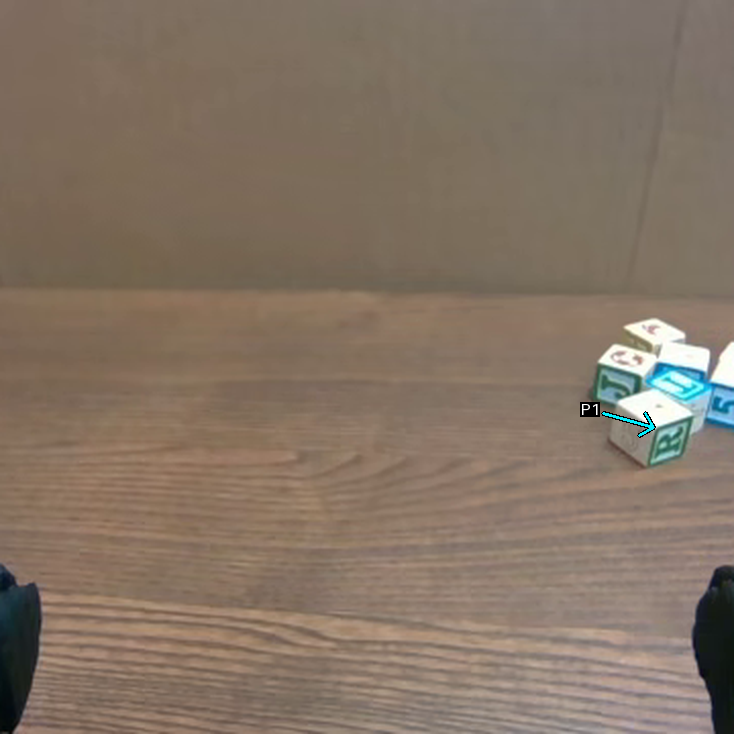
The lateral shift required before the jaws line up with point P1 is 6.9 inches right.
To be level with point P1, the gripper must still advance 9.8 inches.
